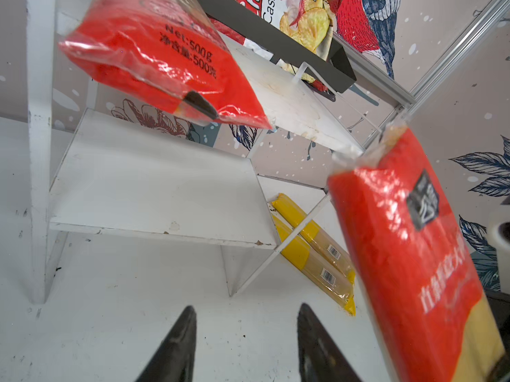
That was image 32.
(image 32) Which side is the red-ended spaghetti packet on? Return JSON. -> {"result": "right"}
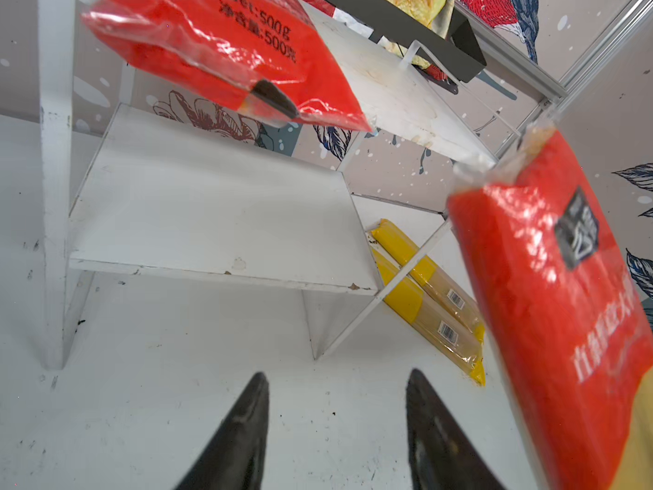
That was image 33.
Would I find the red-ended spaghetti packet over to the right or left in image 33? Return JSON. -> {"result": "right"}
